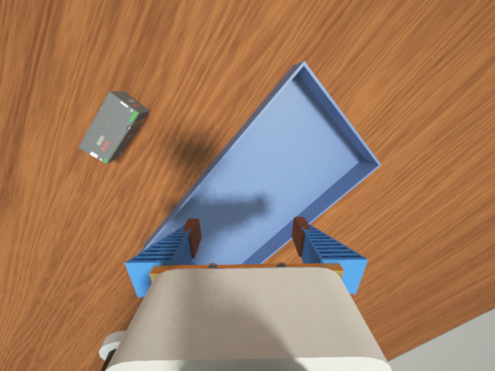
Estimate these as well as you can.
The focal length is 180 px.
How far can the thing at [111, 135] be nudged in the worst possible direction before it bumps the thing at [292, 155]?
~0.077 meters
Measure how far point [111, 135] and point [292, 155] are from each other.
~0.182 meters
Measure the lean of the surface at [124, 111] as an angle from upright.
~90°
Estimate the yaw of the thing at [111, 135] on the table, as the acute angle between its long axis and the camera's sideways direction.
~47°
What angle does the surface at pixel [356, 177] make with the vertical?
~1°
